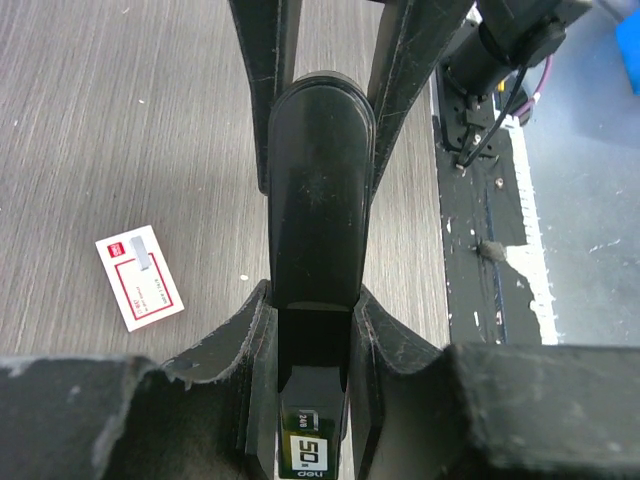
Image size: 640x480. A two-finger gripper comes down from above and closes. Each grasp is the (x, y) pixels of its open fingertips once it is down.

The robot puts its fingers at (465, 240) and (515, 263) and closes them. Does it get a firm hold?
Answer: Yes

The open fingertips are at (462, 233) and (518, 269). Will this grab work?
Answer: Yes

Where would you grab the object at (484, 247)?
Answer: [[489, 269], [492, 236]]

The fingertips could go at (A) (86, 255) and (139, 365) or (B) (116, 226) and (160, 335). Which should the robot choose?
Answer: B

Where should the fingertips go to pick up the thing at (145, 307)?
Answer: [[97, 294], [181, 264]]

